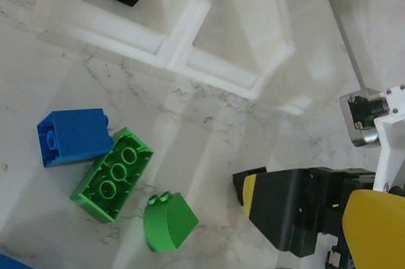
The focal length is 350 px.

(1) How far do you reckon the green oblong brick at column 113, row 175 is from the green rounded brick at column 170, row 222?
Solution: ~5.3 centimetres
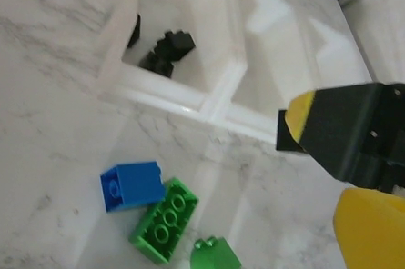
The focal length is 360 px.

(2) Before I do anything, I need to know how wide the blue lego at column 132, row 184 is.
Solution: ~3.5 centimetres
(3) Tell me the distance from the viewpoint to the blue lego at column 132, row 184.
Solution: ~27.6 centimetres
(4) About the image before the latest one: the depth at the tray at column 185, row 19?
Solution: ~29.6 centimetres
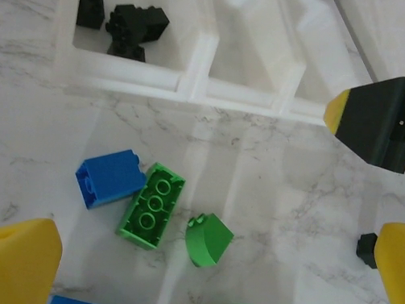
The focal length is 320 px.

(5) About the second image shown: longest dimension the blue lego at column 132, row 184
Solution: ~4.9 centimetres
